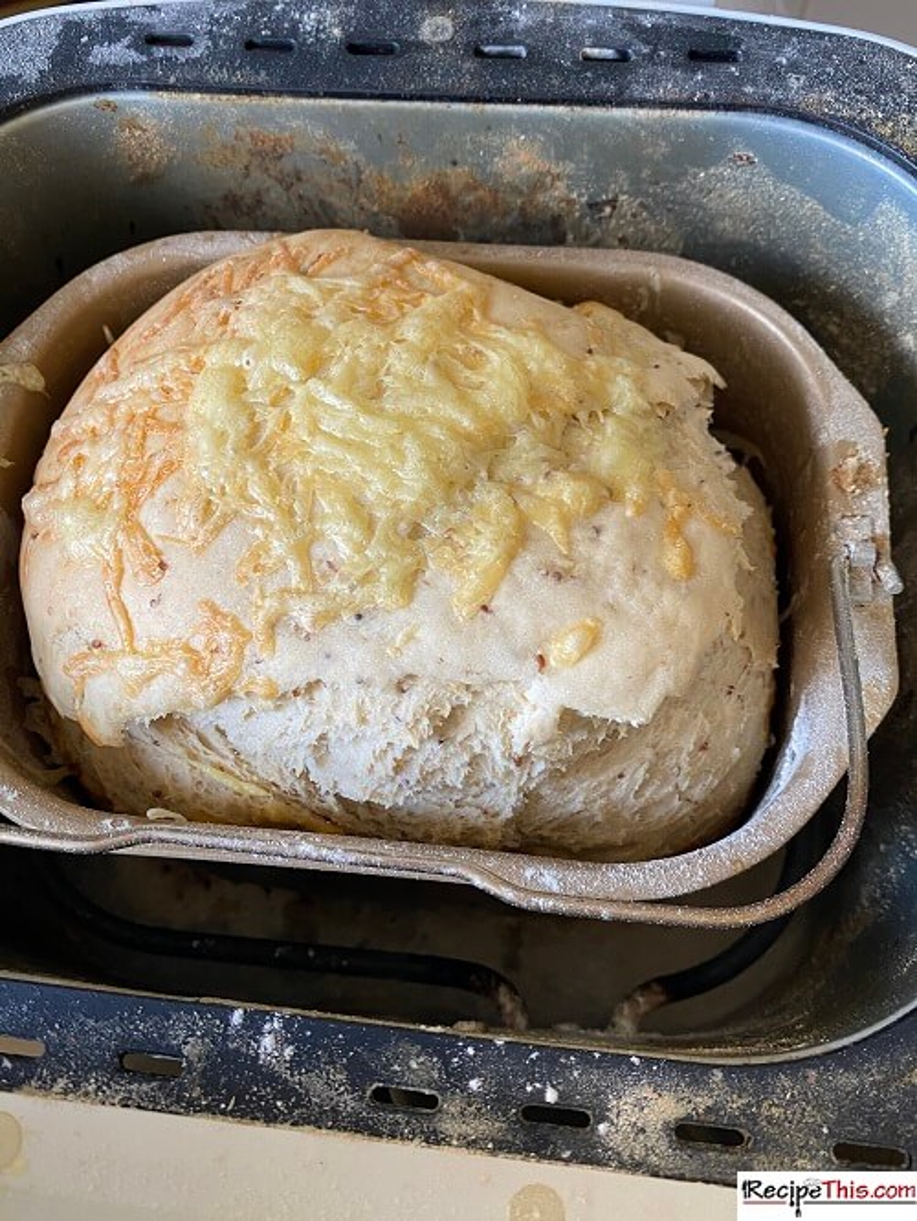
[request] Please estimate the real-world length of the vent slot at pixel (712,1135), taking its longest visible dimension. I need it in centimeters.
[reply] I make the vent slot at pixel (712,1135) about 1.7 cm.
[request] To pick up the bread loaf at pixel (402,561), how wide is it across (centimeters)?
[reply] My estimate is 14.3 cm.
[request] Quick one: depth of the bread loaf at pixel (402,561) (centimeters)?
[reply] The camera is 37.5 cm from the bread loaf at pixel (402,561).
